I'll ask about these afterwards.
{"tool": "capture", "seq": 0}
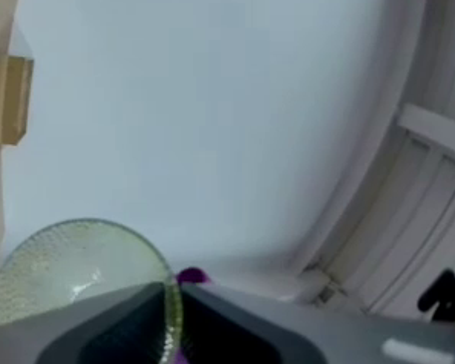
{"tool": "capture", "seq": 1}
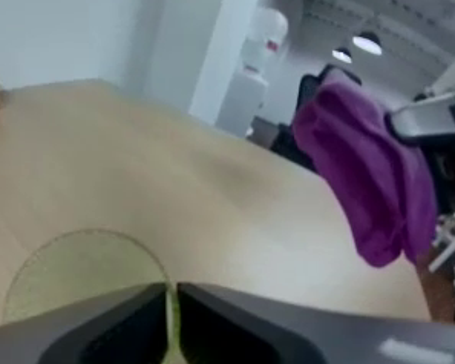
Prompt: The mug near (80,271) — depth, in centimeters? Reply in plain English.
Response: Roughly 10.5 centimeters from the viewpoint.

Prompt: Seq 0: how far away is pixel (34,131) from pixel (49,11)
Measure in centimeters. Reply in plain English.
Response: 35.9 centimeters or so.

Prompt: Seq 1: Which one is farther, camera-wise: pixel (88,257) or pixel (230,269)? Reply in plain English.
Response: Pixel (230,269) is further away.

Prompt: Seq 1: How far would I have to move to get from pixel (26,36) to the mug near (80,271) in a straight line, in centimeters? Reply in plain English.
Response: Around 61.6 centimeters.

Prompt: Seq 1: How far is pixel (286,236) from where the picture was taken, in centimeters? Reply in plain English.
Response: Roughly 35.4 centimeters from the viewpoint.

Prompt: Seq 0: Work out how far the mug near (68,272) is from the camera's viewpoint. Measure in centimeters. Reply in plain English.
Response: It's roughly 10.1 centimeters from the lens.

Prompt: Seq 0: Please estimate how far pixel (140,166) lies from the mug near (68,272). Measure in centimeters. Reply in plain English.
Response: Looks like 71.4 centimeters.

